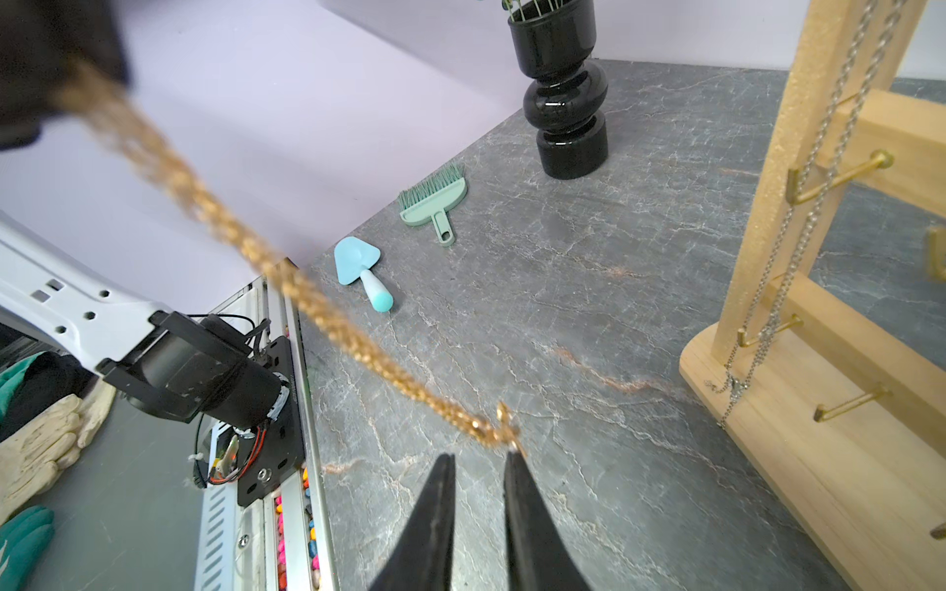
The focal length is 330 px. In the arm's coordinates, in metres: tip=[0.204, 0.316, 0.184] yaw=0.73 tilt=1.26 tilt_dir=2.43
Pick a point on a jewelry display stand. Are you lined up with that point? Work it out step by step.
Jewelry display stand: pixel (842, 456)
Where the gripper would land if lowered vertically: (577, 562)
Gap right in the image ≈ 0.157 m
Gap up in the image ≈ 0.038 m
Image right, in the arm's axes = (cos(yaw), sin(yaw)) = (cos(0.73), sin(0.73)) = (0.745, 0.667)
Image up, in the arm's axes = (-sin(yaw), cos(yaw)) = (-0.667, 0.745)
Move = gap right · image right + gap up · image up = 0.157 · (0.745, 0.667) + 0.038 · (-0.667, 0.745) = (0.092, 0.133) m
Goal = tip + move = (0.204, 0.316) + (0.092, 0.133) = (0.296, 0.449) m
Length of the move = √(0.092² + 0.133²) = 0.162 m
Lined up (within 0.02 m)? 0.162 ≥ 0.02, so no
